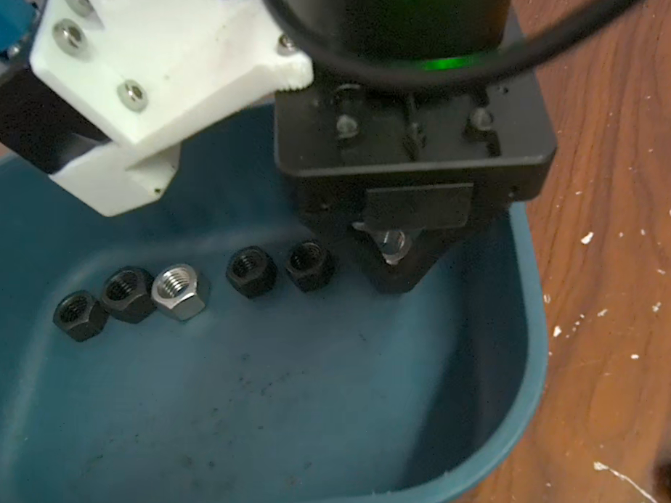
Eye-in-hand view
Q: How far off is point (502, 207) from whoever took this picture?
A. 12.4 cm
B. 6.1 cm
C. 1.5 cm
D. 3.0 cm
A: A.
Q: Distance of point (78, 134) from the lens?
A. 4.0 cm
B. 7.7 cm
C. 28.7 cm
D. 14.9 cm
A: D.
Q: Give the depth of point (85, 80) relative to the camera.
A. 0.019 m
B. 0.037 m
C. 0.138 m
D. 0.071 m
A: C.
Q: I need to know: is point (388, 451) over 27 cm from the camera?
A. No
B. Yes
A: A.
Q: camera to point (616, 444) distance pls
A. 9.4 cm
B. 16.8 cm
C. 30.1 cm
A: B.
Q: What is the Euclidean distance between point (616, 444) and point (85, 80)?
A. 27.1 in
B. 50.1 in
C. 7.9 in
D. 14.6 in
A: C.
